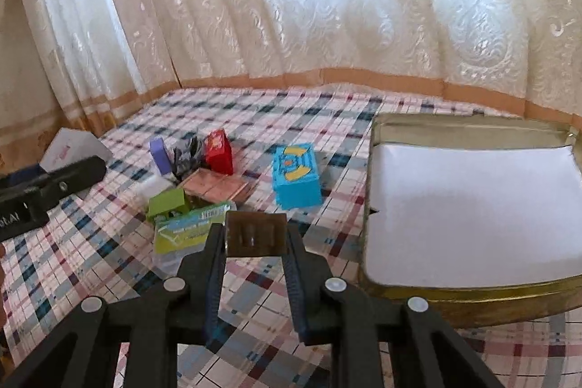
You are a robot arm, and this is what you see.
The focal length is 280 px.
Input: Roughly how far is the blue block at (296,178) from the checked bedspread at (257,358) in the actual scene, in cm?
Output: The distance is about 15.3 centimeters.
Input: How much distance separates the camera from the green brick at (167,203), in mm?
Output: Roughly 255 millimeters.
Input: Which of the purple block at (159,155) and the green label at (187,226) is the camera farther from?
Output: Probably the purple block.
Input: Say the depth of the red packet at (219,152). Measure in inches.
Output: 12.2 inches or so.
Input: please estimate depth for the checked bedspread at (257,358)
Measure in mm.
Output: 144 millimeters.
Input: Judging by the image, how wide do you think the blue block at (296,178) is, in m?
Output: It's about 0.045 meters across.
